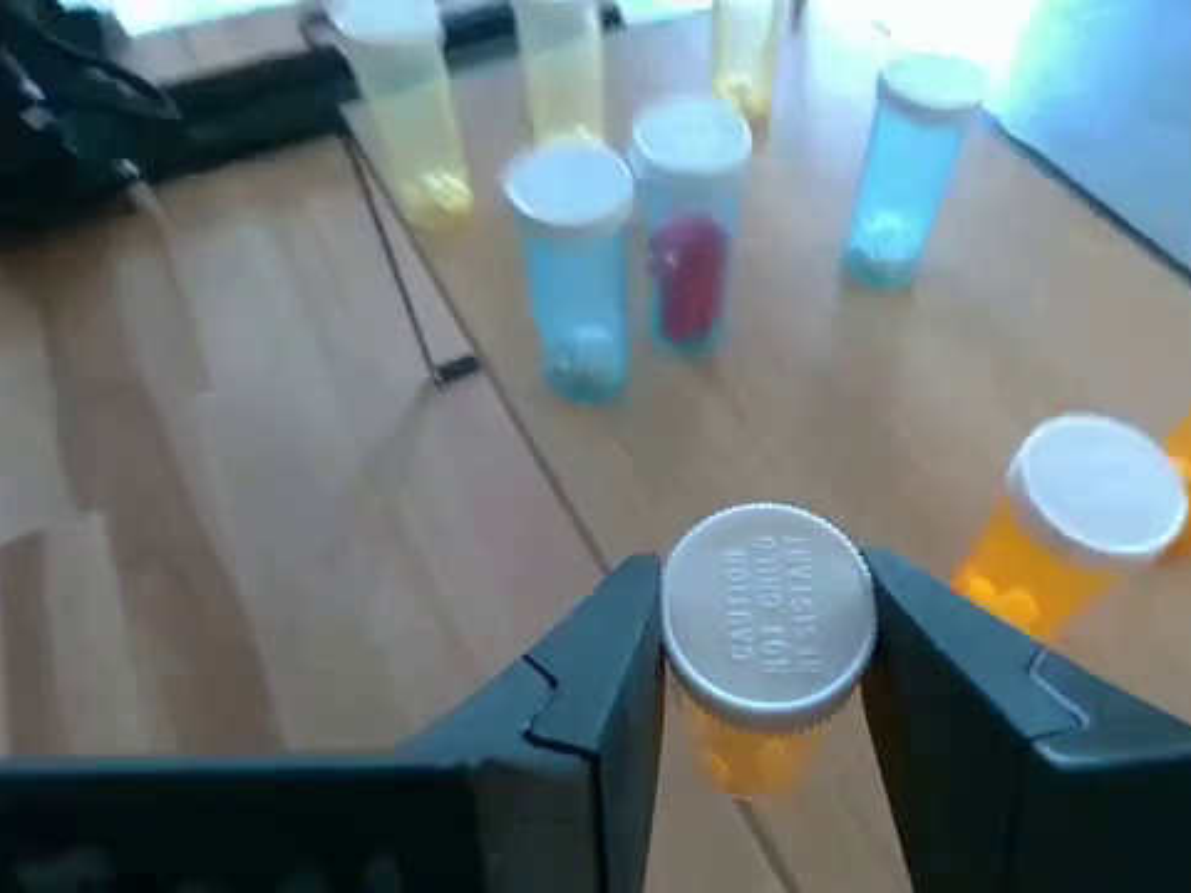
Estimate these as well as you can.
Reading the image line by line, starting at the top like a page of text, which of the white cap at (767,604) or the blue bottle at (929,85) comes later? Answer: the white cap
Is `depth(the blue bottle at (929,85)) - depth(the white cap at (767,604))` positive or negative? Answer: positive
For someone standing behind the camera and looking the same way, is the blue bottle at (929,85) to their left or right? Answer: right
